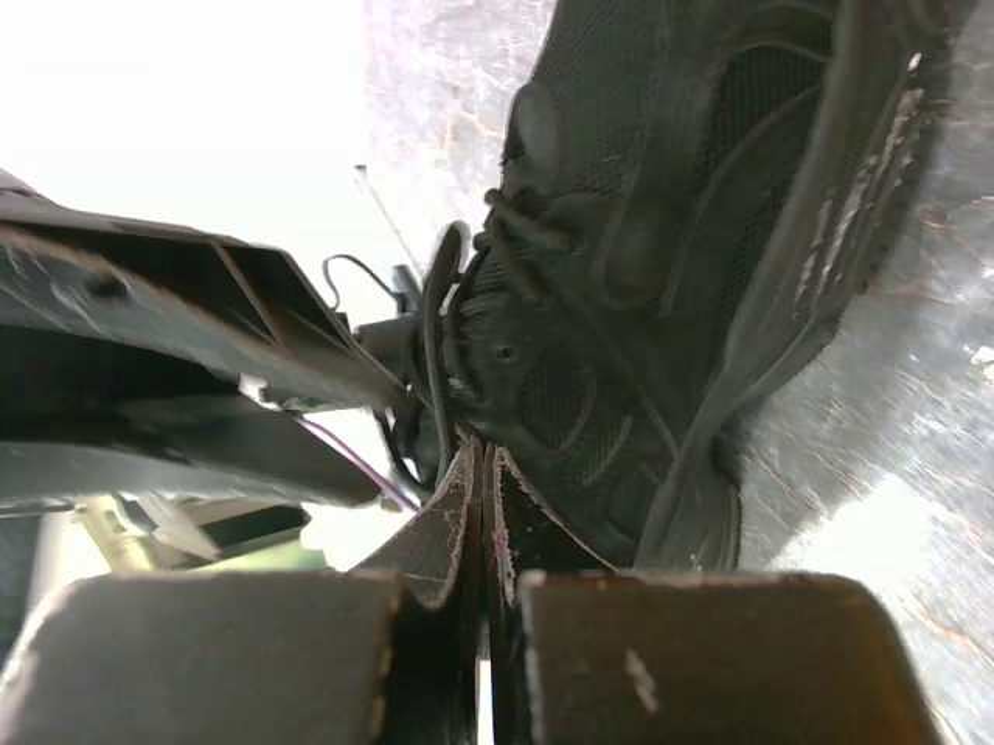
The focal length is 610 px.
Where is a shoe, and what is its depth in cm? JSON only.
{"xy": [712, 155], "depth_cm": 12.6}
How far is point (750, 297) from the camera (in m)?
0.146
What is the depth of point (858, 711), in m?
0.030
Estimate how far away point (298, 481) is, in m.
0.168
